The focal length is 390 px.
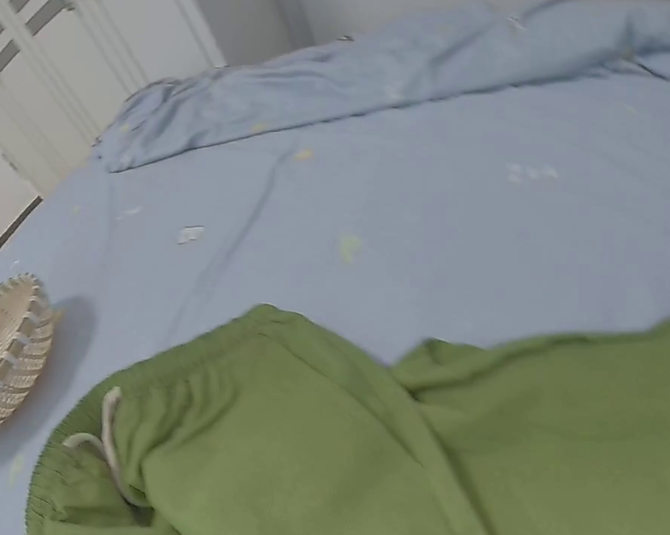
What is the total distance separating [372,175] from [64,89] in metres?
1.592

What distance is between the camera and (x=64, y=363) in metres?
0.387

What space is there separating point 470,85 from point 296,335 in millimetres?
473

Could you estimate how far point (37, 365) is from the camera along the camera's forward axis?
0.359 m

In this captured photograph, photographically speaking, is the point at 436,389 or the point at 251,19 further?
the point at 251,19

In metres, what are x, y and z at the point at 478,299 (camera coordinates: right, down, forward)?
(0.105, 0.020, 0.282)

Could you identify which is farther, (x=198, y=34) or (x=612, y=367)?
(x=198, y=34)

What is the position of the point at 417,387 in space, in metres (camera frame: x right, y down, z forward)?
(0.049, 0.068, 0.219)

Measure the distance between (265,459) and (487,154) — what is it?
384 mm

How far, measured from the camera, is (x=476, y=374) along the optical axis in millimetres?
217

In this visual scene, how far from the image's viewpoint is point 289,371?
26.1 cm

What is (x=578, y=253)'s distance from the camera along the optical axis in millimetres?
287

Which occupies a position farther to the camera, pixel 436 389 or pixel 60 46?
pixel 60 46

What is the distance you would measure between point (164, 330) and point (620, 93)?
64.6 cm

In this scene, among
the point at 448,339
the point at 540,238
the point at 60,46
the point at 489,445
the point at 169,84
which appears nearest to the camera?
the point at 489,445

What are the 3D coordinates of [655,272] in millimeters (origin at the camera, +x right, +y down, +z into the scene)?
(241, -10, 254)

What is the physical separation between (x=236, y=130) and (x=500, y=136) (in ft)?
1.497

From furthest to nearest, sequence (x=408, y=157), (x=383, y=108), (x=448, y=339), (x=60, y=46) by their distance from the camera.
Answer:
1. (x=60, y=46)
2. (x=383, y=108)
3. (x=408, y=157)
4. (x=448, y=339)

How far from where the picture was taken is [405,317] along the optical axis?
288 mm

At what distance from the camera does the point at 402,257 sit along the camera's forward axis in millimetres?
338

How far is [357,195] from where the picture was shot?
0.431 m

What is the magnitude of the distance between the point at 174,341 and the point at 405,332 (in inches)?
8.50

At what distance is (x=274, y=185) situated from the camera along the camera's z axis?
0.510 metres
